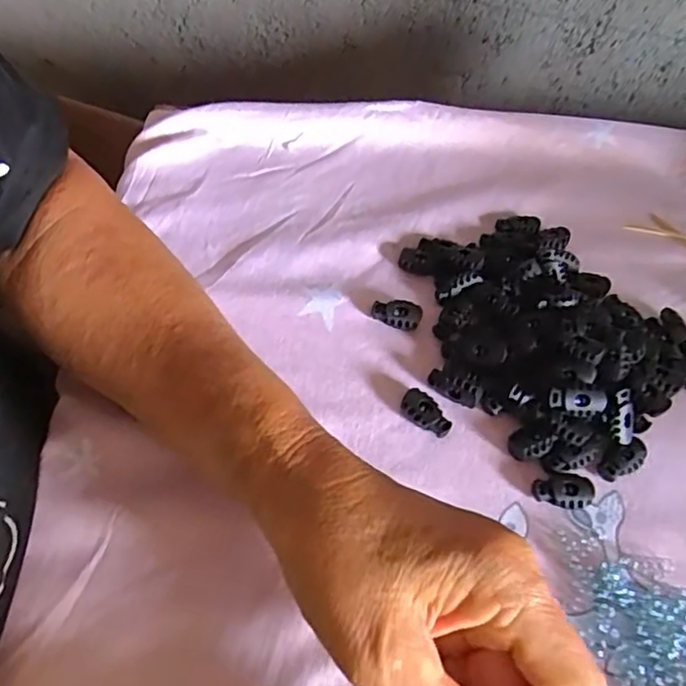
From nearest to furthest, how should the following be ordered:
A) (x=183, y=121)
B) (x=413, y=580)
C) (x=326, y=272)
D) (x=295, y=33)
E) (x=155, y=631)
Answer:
(x=413, y=580)
(x=155, y=631)
(x=326, y=272)
(x=183, y=121)
(x=295, y=33)

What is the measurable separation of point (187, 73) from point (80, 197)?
57.3 centimetres

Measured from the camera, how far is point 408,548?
213mm

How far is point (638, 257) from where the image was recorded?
1.371 ft

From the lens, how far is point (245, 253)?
0.38 meters

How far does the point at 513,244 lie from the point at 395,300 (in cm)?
9.2

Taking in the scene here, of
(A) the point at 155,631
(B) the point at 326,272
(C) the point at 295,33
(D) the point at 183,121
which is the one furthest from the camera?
(C) the point at 295,33

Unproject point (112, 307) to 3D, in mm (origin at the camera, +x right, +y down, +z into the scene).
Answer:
(-104, -16, 279)

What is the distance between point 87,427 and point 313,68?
0.59 meters

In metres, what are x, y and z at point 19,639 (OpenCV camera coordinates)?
(-0.132, 0.120, 0.263)

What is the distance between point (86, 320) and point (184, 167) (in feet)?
0.57

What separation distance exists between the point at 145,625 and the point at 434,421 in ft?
0.54

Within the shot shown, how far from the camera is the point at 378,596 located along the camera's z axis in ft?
0.68

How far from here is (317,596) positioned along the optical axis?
213 millimetres

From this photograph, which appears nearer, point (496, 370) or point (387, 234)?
point (496, 370)

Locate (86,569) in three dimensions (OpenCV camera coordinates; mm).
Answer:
(-113, 98, 281)

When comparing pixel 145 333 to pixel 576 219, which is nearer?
pixel 145 333

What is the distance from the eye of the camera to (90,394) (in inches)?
12.72

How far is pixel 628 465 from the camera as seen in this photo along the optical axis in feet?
1.10

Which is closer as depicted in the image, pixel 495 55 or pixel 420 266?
pixel 420 266

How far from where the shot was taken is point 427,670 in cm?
20.8

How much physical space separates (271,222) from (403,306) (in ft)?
0.35

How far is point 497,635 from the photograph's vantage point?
0.695 ft
